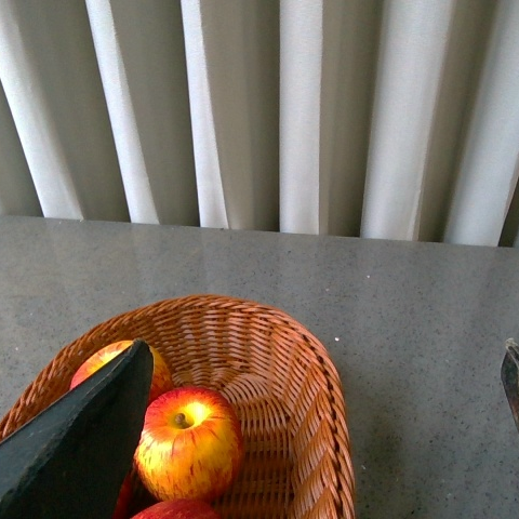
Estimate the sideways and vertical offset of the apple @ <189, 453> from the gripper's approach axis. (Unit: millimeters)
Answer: 65 millimeters left, 158 millimeters down
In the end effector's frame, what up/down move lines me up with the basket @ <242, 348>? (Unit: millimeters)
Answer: 203 millimeters down
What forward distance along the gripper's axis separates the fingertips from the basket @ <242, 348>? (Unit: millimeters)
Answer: 236 millimeters
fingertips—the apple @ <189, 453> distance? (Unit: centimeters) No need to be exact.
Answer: 19 centimeters
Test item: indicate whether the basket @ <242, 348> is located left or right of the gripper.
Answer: Left
